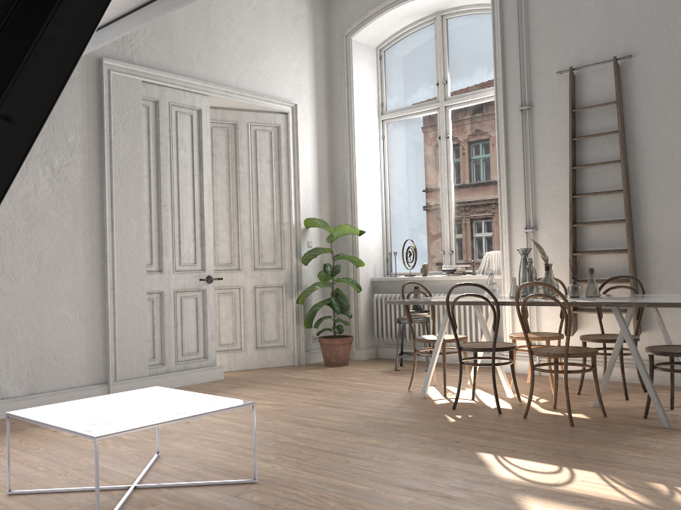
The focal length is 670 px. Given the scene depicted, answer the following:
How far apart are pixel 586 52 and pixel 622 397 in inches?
119

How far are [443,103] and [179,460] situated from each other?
5155 millimetres

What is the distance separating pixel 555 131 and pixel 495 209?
1.21 metres

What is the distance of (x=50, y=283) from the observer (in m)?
5.30

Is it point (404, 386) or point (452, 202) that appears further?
point (452, 202)

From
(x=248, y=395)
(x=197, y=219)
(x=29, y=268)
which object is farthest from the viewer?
(x=197, y=219)

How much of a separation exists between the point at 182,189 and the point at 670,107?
4342mm

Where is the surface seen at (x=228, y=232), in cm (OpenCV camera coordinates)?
(-120, -24, 710)

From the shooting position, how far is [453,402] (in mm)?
5088

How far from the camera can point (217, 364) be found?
22.9ft

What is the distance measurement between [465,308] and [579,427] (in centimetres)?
281

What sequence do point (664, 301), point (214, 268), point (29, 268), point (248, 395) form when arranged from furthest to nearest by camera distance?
point (214, 268), point (248, 395), point (29, 268), point (664, 301)

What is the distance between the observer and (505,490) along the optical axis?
3048 millimetres

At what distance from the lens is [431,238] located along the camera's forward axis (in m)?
7.64

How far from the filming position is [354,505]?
2912 mm

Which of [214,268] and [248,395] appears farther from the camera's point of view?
[214,268]

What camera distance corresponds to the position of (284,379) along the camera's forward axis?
21.0 ft

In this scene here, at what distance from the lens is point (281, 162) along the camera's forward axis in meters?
7.37

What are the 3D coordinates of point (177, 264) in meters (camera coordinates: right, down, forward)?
(-1.54, 0.09, 6.27)

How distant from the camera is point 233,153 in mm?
7153

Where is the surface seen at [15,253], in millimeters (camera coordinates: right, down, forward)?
(-2510, -14, 5096)

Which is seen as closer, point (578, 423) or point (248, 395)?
point (578, 423)

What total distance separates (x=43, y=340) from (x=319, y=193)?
11.7ft
